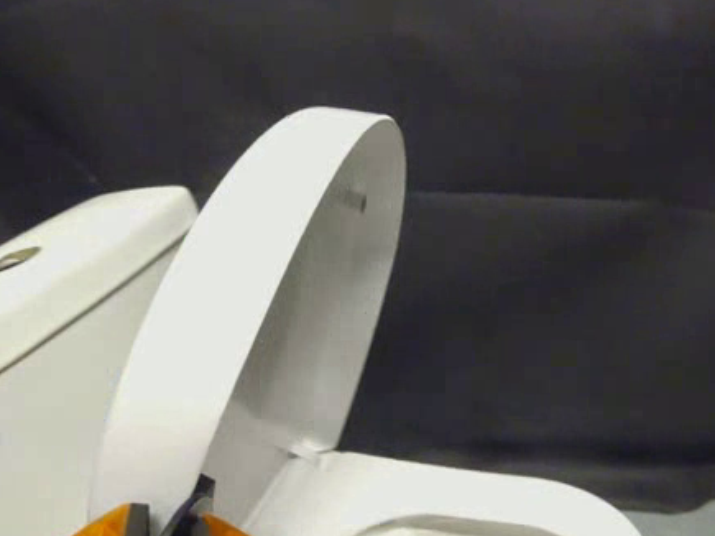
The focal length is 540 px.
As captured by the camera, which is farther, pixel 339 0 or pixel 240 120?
pixel 240 120

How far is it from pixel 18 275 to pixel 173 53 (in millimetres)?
524

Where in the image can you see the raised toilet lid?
(255,309)

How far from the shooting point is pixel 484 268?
0.725 metres

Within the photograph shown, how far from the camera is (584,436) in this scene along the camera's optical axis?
2.595ft

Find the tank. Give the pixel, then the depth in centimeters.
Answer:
(2, 341), 27.9 centimeters

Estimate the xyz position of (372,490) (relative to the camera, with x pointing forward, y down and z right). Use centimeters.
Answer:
(44.4, 22.2, 2.5)

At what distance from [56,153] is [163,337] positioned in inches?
33.74

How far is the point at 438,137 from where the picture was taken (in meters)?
0.669

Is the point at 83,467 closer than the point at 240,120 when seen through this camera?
Yes

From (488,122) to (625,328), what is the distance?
0.370 metres

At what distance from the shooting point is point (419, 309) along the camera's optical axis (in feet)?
2.542

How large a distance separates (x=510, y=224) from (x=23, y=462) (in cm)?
62.1

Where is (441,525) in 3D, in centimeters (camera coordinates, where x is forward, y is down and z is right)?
(41.5, 24.5, 8.9)

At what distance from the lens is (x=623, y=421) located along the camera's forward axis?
0.767 meters

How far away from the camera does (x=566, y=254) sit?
0.688 m

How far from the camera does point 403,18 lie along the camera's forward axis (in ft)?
2.009

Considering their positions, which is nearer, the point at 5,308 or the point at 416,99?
the point at 5,308

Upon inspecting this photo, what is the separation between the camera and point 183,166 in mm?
765
